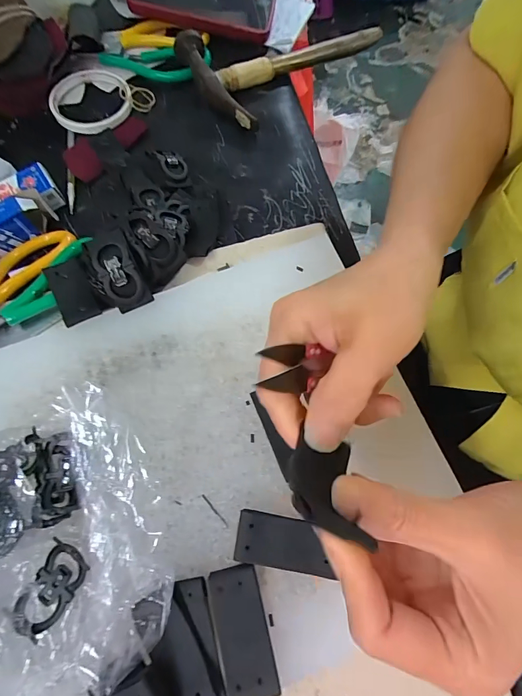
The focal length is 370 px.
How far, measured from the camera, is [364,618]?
12.9 cm

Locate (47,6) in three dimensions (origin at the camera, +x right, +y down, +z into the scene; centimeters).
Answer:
(-26.6, -42.5, 45.7)

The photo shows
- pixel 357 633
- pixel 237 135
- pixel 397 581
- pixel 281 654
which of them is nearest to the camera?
pixel 357 633

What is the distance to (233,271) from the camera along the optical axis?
283 millimetres

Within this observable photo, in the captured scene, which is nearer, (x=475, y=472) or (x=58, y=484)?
(x=58, y=484)

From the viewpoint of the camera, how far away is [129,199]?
0.335m

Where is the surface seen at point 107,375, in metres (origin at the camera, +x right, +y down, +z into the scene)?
(-0.109, 0.019, 0.261)

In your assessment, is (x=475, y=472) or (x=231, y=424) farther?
(x=475, y=472)

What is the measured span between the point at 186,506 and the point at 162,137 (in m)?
0.366

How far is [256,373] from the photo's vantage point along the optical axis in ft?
0.830

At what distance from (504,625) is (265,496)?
5.12 inches

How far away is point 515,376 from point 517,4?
224 millimetres

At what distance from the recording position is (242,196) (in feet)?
1.175

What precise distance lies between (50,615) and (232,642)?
0.107 m

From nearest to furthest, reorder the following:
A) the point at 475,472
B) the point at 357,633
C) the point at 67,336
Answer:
the point at 357,633
the point at 67,336
the point at 475,472

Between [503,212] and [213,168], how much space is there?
10.55 inches

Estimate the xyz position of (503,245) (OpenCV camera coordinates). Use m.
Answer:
(0.163, -0.069, 0.248)

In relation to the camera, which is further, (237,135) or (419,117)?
(237,135)

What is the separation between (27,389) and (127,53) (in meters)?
0.410

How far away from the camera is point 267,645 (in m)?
0.196

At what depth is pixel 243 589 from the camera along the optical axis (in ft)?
0.672

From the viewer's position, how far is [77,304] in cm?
27.7

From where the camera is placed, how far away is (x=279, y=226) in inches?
13.65
